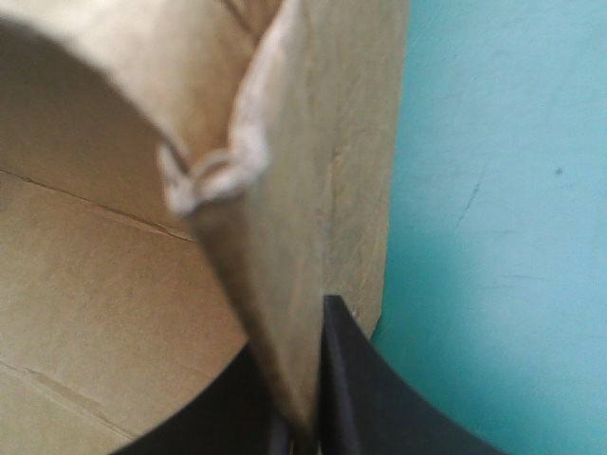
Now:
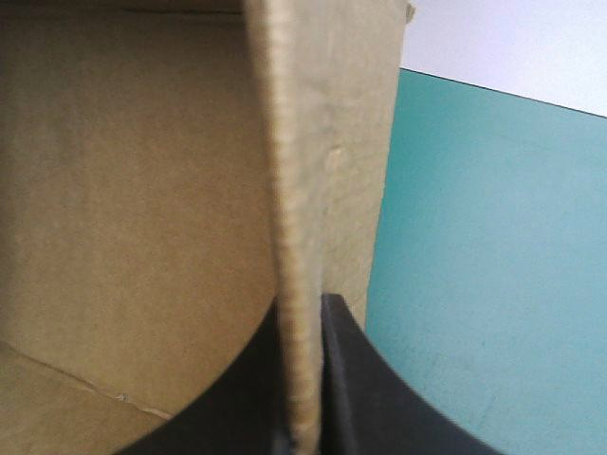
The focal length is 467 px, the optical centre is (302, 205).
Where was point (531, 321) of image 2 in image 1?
out of view
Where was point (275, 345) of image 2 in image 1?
on the gripper
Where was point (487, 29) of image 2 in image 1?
out of view
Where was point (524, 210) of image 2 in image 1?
out of view
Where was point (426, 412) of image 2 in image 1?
on the gripper
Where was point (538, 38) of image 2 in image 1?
out of view
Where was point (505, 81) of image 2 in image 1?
out of view
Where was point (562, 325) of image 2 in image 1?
out of view
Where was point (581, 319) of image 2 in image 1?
out of view
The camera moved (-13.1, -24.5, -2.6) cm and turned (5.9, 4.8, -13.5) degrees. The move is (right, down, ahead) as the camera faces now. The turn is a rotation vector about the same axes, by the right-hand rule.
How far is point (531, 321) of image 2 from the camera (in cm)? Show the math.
In image 1: out of view, so can't triangulate
Depth by eye ≈ 37.2 cm
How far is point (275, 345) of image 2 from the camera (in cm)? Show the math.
In image 1: it moves with the camera, so can't triangulate
Depth by eye ≈ 9.1 cm
